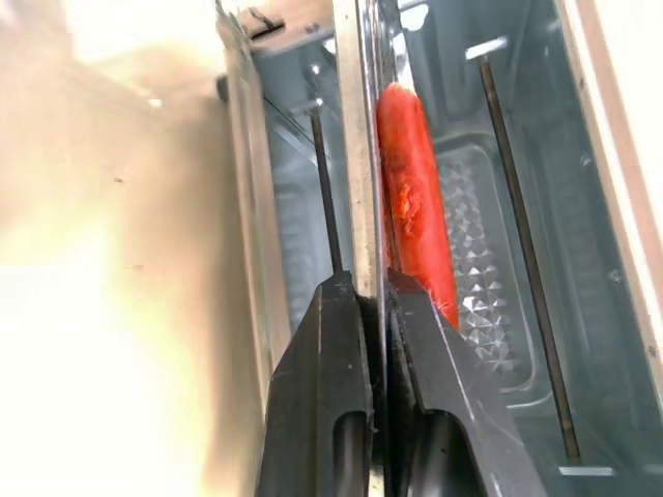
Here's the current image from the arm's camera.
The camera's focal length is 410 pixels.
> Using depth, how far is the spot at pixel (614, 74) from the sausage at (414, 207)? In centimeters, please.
10.1 cm
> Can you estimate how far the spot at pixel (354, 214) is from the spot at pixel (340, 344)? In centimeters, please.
2.7 cm
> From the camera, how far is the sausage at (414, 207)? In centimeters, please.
10.4 cm
